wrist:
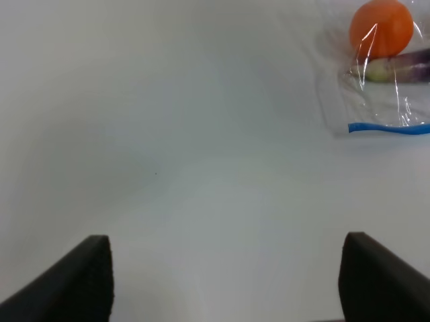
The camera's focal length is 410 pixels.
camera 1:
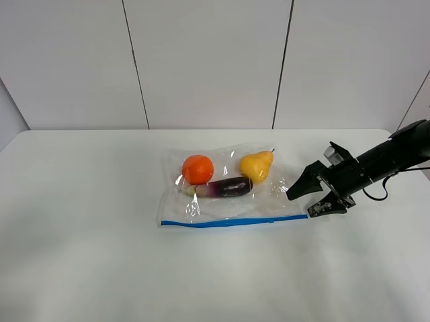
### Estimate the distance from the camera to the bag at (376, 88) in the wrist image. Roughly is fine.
0.48 m.

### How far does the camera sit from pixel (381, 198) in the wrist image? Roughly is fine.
0.43 m.

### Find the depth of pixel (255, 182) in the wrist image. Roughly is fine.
0.43 m.

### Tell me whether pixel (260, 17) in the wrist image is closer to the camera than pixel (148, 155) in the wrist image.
Nope.

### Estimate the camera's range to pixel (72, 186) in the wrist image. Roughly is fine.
0.42 m.

